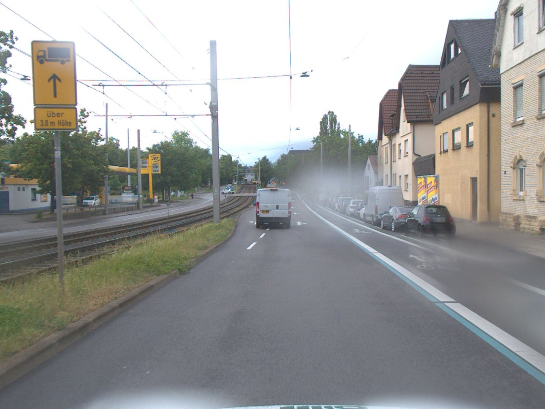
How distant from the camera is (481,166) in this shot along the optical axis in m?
30.7

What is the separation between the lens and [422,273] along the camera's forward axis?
477 inches

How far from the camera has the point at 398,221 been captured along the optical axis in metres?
29.8

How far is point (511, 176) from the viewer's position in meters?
26.3

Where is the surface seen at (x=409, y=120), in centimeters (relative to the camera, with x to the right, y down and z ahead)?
(1244, -722, 4931)

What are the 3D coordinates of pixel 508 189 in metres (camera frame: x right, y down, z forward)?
(11.61, -0.69, 26.60)

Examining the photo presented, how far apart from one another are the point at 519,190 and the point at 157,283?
21.2 meters

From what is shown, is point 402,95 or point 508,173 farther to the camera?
point 402,95

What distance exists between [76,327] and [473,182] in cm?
2978

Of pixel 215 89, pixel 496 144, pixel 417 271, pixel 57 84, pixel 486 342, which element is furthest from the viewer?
pixel 496 144

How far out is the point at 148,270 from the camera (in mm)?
10784

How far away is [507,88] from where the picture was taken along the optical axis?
26539mm

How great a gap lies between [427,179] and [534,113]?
70.3ft

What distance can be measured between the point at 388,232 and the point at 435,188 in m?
14.9

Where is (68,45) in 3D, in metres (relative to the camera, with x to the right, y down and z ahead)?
(-2.98, -2.21, 8.15)

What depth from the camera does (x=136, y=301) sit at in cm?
836

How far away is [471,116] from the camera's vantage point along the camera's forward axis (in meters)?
32.2

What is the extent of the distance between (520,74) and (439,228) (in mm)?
7844

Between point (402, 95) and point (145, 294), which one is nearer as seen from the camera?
point (145, 294)

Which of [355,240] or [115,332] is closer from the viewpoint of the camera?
[115,332]

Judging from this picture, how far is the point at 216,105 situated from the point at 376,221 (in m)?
13.9

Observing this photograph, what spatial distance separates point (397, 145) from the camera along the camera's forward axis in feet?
191

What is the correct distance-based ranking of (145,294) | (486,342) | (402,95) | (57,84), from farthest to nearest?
(402,95) > (145,294) > (57,84) > (486,342)
